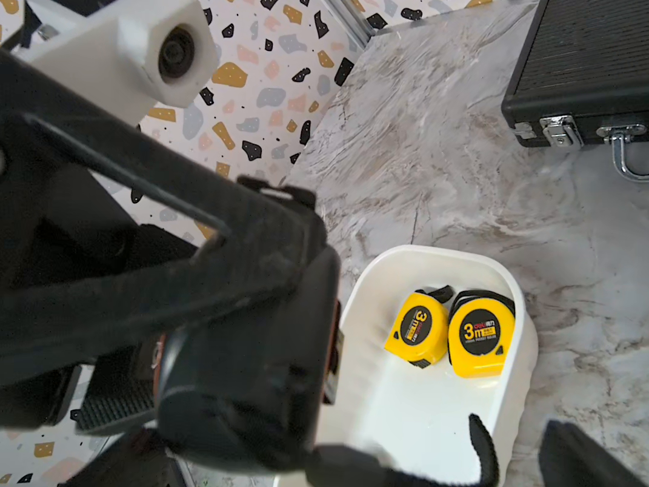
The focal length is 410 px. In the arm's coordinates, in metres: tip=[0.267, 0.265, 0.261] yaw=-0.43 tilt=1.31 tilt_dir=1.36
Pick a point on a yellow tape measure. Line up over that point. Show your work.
Yellow tape measure: pixel (482, 322)
Going straight down, the gripper lands at: (356, 445)
Error right in the image ≈ -0.040 m (measured in the arm's xy plane; from this camera angle, the point appears right of the landing spot)
Error up in the image ≈ 0.140 m
Image right, in the arm's axes = (cos(yaw), sin(yaw)) = (cos(-0.43), sin(-0.43)) = (0.909, -0.417)
Image up, in the arm's axes = (-sin(yaw), cos(yaw)) = (0.417, 0.909)
Move = error right * image right + error up * image up = -0.040 * (0.909, -0.417) + 0.140 * (0.417, 0.909) = (0.022, 0.144) m
New position = tip + move = (0.267, 0.265) + (0.022, 0.144) = (0.289, 0.409) m
Distance to move = sqrt(0.022^2 + 0.144^2) = 0.146 m
Lined up before moving (within 0.02 m)? 0.146 >= 0.02, so no
